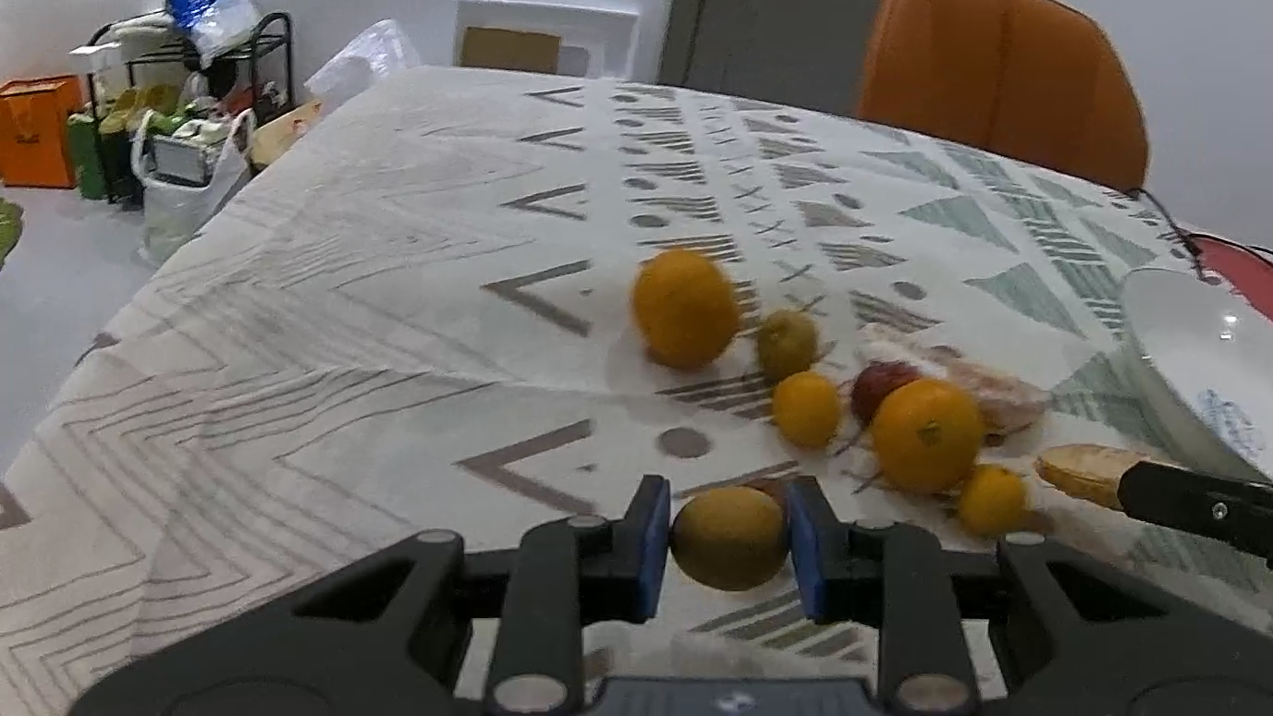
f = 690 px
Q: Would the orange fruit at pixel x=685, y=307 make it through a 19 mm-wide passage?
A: No.
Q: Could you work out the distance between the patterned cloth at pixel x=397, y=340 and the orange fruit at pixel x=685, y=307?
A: 105 mm.
